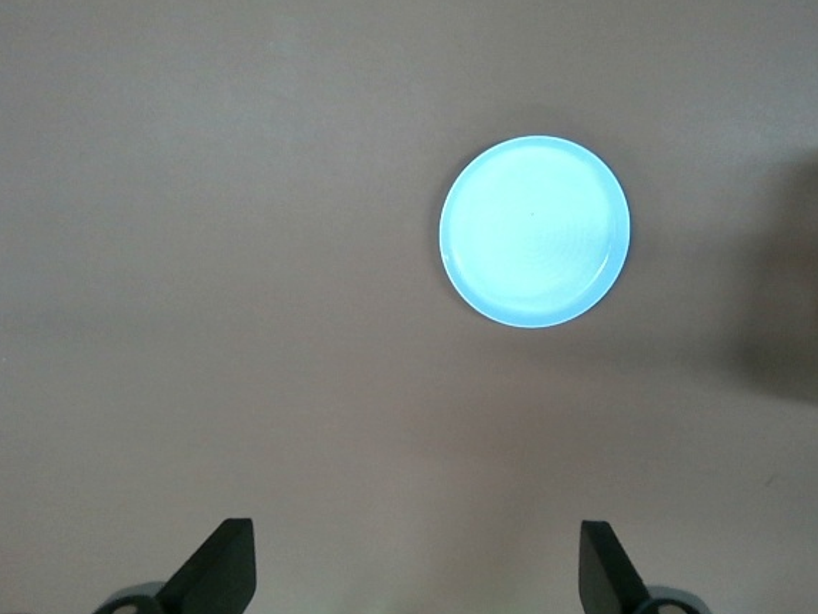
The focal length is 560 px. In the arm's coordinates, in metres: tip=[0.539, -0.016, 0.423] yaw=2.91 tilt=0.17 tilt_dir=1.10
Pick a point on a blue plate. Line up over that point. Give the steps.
Blue plate: pixel (534, 219)
Where the gripper would land: (457, 299)
Offset right in the picture ≈ 0.078 m
Offset up in the picture ≈ 0.082 m
Picture right, in the arm's axes = (cos(yaw), sin(yaw)) = (cos(2.91), sin(2.91)) = (-0.973, 0.230)
Picture up, in the arm's axes = (-sin(yaw), cos(yaw)) = (-0.230, -0.973)
Move = offset right × picture right + offset up × picture up = 0.078 × (-0.973, 0.230) + 0.082 × (-0.230, -0.973) = (-0.095, -0.062) m
New position = tip + move = (0.539, -0.016) + (-0.095, -0.062) = (0.444, -0.078) m
Distance to move = √((-0.095)² + (-0.062)²) = 0.113 m
Lined up before moving (within 0.02 m)? 0.113 ≥ 0.02, so no
